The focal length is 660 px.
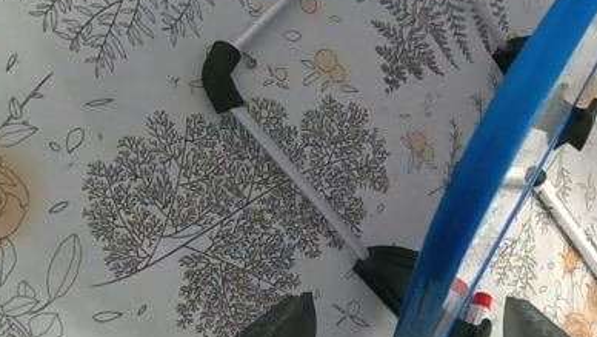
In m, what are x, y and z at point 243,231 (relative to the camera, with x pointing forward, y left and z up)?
(0.254, 0.019, -0.024)

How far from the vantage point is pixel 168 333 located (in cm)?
23.2

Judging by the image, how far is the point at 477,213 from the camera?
0.263ft

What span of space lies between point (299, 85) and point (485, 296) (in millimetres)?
136

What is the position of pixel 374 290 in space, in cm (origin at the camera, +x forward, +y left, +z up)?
(28.1, -3.3, -5.2)

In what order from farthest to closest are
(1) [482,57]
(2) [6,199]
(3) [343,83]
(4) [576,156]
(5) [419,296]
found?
(4) [576,156], (1) [482,57], (3) [343,83], (2) [6,199], (5) [419,296]

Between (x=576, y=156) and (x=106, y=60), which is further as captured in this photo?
(x=576, y=156)

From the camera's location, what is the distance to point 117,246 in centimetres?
22.8

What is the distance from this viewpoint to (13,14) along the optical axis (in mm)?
223

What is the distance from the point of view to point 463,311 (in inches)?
11.97

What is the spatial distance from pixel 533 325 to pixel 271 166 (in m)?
0.164

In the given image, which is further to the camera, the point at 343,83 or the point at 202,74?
the point at 343,83

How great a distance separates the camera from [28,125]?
21.9 centimetres

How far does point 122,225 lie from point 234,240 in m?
0.041

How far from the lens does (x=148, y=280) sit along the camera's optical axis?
9.10 inches

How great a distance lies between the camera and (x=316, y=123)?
280mm

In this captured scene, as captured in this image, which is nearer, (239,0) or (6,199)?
(6,199)

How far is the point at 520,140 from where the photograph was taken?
79mm

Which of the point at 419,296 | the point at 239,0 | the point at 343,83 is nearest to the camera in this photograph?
the point at 419,296

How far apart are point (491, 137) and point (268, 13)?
0.657ft

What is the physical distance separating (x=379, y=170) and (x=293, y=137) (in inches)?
1.80

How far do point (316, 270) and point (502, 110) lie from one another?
7.76 inches

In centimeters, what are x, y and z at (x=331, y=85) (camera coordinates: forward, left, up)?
(28.7, -1.5, 3.5)
